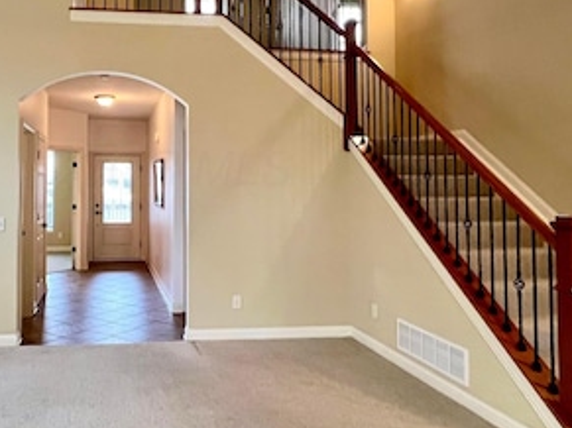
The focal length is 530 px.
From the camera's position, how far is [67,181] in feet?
35.0

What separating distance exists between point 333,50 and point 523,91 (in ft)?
7.16

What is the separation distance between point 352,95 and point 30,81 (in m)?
3.00

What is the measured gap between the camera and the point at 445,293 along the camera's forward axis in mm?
4017

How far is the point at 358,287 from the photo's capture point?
524 centimetres

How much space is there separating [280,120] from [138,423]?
303 cm

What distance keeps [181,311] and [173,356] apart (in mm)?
1705

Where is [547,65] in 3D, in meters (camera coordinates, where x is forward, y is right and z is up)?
(4.75, 1.99, 1.22)

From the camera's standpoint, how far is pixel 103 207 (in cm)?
1022

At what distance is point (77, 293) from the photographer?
6.99 meters

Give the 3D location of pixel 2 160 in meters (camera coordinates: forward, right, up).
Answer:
(4.30, -2.53, 0.48)

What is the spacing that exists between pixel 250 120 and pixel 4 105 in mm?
2279

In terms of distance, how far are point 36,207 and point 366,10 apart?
467cm

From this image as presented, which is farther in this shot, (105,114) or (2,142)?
(105,114)

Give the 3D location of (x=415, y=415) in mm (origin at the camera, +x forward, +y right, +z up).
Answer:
(3674, 727, -1215)

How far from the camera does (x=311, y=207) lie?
5.27m

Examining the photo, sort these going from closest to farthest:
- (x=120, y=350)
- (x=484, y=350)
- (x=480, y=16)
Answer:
(x=484, y=350) → (x=120, y=350) → (x=480, y=16)

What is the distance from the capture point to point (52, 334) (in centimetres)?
493

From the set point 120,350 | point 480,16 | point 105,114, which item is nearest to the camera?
point 120,350

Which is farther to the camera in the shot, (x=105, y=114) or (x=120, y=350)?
(x=105, y=114)

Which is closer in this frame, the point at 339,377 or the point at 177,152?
the point at 339,377

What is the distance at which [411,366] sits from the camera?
4430mm

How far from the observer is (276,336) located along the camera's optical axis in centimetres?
519
